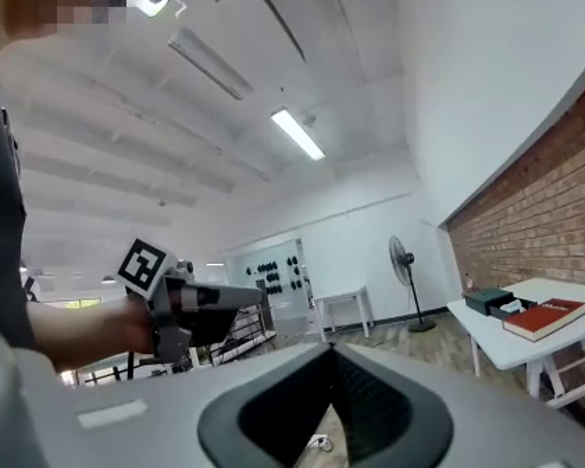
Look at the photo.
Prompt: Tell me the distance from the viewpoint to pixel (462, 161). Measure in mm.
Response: Roughly 1223 millimeters from the viewpoint.

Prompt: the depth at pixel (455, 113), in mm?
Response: Approximately 1063 millimeters.

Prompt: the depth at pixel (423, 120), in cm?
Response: Its depth is about 184.2 centimeters.

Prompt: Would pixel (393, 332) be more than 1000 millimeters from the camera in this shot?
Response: Yes.

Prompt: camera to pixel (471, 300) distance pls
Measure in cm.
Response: Somewhere near 73.9 centimeters.

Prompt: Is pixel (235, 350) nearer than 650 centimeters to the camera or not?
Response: Yes.

